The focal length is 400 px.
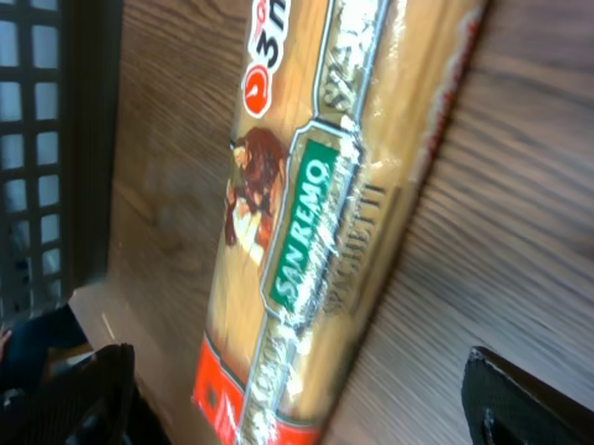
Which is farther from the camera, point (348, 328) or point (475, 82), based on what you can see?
point (348, 328)

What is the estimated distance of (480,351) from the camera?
0.09m

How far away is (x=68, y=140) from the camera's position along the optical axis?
1.013 ft

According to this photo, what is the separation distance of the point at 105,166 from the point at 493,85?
1.052 ft

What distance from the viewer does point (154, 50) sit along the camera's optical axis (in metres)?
0.27

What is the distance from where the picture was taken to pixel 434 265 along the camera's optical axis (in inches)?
5.85

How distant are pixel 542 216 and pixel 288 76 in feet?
0.30

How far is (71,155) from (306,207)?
10.10 inches

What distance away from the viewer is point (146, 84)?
0.928 ft

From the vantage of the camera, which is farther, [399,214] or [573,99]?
[399,214]

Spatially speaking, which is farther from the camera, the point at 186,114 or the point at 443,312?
the point at 186,114

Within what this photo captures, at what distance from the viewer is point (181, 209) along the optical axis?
27.6 cm

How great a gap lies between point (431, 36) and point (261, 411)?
0.17 meters

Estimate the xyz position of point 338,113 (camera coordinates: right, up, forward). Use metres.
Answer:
(0.013, 0.035, 0.128)

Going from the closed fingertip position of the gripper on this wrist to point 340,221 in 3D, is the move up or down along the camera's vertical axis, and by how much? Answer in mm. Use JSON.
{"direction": "up", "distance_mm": 35}

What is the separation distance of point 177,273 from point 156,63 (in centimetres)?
14.8

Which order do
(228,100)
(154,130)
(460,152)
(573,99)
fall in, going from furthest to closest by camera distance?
(154,130) > (228,100) > (460,152) > (573,99)

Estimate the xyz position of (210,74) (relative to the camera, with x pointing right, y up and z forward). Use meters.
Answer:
(-0.049, 0.084, 0.226)

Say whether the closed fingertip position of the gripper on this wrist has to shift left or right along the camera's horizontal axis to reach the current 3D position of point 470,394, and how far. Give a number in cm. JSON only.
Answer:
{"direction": "right", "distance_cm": 4.0}

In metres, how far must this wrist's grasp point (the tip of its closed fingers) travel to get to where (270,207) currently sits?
0.07

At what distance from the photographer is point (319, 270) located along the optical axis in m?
0.15

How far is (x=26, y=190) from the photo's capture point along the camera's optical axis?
301mm

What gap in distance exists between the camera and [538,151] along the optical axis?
119 millimetres

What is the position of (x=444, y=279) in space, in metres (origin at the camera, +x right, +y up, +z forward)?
(0.054, -0.021, 0.147)

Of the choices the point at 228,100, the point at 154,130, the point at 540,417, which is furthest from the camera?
the point at 154,130

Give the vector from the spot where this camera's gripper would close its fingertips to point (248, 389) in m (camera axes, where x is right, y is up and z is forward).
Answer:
(-0.023, -0.045, 0.095)

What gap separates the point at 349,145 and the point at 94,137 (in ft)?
0.89
